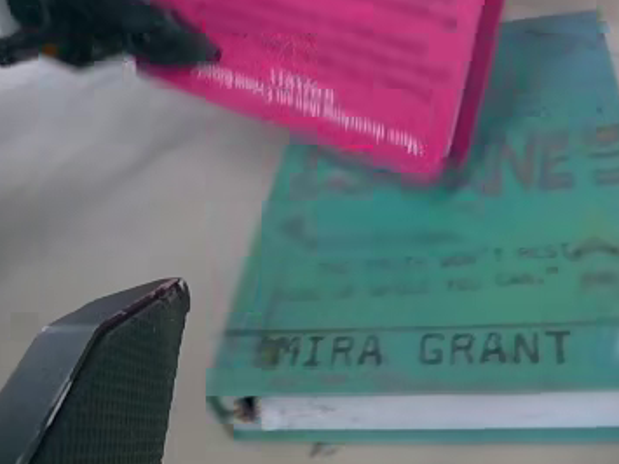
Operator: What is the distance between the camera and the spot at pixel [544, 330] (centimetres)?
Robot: about 24.3 centimetres
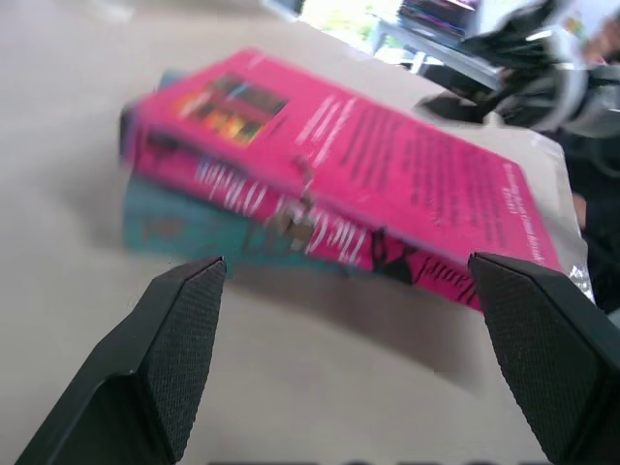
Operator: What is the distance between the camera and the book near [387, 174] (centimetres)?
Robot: about 20.8 centimetres
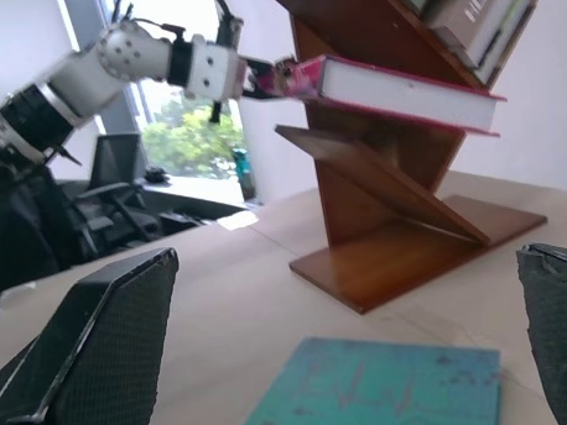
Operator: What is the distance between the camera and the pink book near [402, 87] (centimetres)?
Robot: about 38.9 centimetres
